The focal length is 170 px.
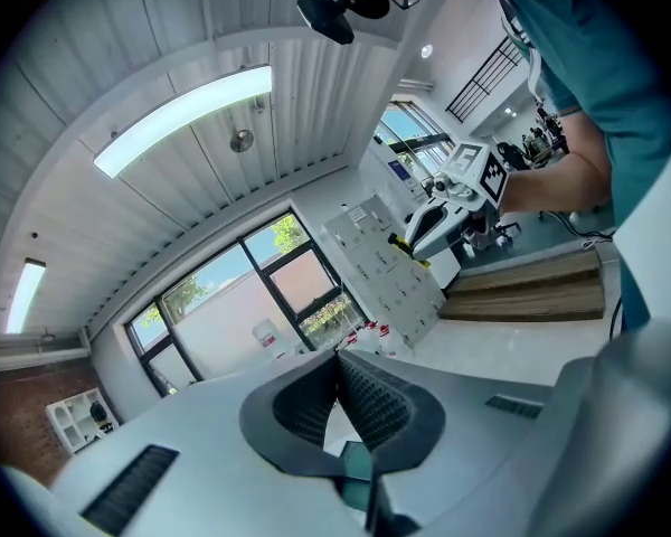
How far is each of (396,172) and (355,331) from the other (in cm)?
363.8

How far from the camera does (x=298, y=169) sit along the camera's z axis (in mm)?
2837

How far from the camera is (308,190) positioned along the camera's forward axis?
2994mm

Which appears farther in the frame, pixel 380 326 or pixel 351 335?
pixel 351 335

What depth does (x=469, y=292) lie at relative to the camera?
217.7cm

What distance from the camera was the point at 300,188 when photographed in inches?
116.85

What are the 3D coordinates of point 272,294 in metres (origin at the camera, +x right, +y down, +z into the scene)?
(-1.105, 0.462, 2.833)

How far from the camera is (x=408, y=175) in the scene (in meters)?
3.641

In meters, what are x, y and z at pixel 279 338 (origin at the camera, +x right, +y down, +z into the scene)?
(-0.793, 0.987, 2.215)

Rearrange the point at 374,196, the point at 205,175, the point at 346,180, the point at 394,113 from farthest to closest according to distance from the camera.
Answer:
the point at 394,113 → the point at 346,180 → the point at 374,196 → the point at 205,175

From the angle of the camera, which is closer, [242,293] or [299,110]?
[299,110]

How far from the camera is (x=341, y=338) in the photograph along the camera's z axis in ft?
9.832

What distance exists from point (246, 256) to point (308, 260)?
1.133 metres

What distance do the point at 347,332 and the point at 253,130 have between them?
344.8cm

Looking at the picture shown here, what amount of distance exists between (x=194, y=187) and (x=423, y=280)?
357.9 cm

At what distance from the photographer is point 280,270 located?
2.978 meters

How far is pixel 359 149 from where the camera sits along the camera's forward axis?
111.62 inches

